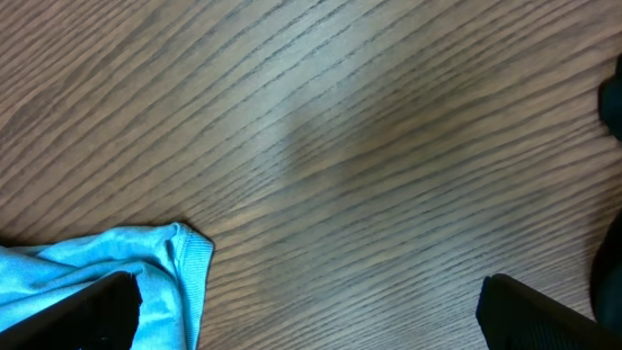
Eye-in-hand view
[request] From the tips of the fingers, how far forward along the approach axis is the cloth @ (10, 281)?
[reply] 0.098 m
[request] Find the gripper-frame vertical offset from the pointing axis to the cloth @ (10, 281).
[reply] 0.091 m down
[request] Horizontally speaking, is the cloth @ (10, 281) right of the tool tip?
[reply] No
